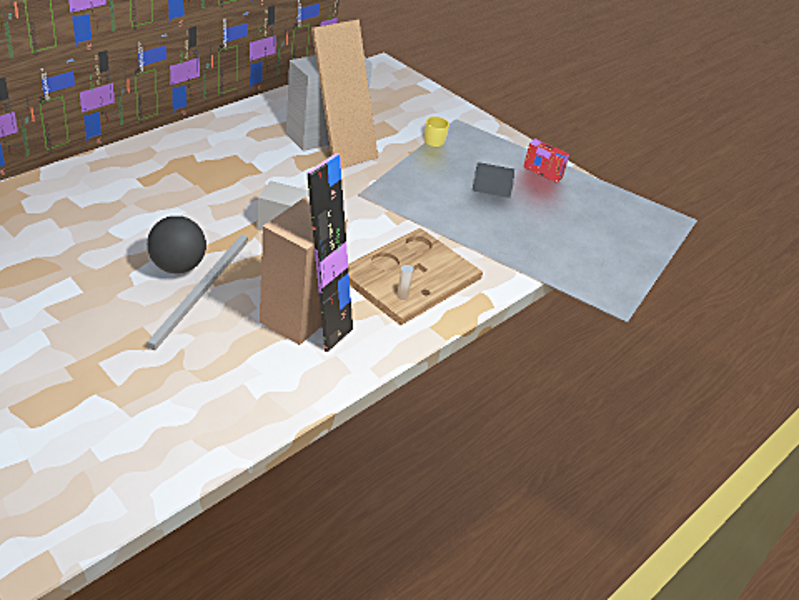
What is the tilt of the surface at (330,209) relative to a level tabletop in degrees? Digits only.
79

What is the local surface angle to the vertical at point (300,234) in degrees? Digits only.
89

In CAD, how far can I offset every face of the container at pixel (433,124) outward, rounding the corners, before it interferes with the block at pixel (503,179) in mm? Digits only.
79

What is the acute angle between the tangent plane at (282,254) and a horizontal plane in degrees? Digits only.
90

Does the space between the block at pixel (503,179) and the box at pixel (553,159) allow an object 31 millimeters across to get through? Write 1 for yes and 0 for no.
1

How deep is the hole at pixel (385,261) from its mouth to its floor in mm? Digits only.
6

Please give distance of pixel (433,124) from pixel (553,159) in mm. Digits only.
186

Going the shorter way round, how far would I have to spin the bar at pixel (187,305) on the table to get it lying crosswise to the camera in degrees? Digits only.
70

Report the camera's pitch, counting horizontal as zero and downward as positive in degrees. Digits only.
41

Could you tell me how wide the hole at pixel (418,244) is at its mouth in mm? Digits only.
34

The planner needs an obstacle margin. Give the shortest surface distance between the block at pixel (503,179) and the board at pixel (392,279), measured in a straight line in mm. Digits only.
132

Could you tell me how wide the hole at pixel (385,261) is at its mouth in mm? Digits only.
34

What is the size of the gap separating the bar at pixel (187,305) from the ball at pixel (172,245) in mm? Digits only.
14

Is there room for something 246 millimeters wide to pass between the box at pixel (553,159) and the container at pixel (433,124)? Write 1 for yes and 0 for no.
0

